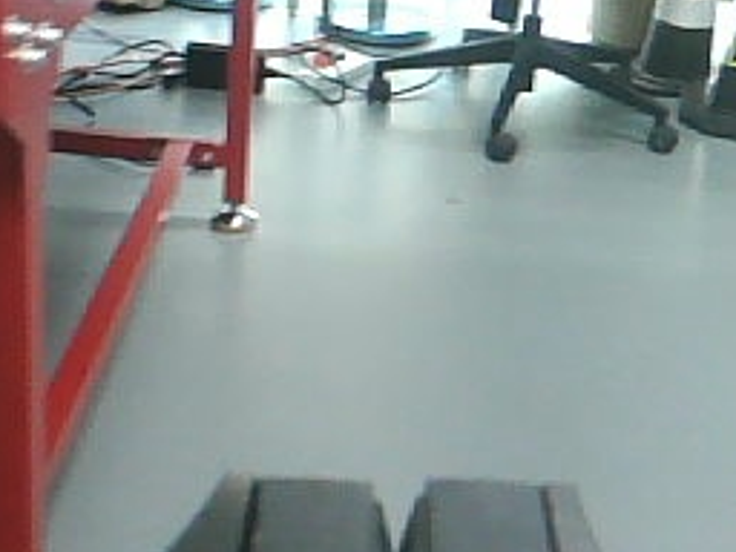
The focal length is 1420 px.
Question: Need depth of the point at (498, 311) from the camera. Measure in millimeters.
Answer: About 2174 mm

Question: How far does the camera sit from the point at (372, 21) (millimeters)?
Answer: About 3475 mm

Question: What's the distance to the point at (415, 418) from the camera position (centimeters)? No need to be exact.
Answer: About 187 cm

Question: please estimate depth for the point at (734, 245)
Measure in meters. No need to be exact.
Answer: About 2.47 m

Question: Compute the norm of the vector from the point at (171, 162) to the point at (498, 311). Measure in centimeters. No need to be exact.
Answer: About 57 cm

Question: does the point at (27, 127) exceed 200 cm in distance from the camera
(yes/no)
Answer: No

